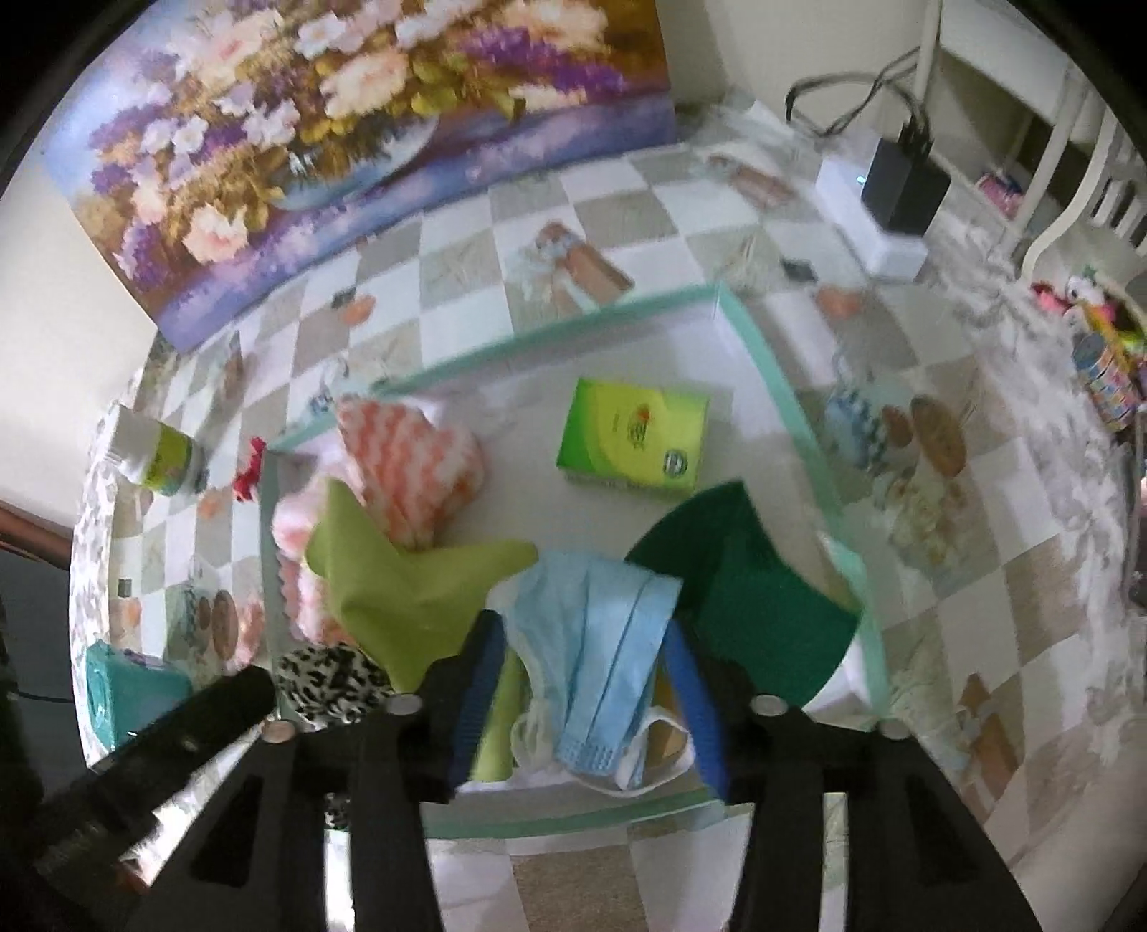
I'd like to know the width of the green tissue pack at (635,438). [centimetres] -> Looks like 6 cm.
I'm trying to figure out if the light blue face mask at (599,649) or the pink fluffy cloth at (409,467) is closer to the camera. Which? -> I'd say the light blue face mask.
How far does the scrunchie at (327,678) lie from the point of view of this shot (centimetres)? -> About 14 cm.
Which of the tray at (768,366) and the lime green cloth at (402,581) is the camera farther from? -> The tray is further.
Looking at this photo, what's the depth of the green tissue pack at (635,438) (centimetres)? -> The green tissue pack at (635,438) sits about 19 cm away.
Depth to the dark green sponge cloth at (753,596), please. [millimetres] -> The dark green sponge cloth at (753,596) sits about 161 mm away.
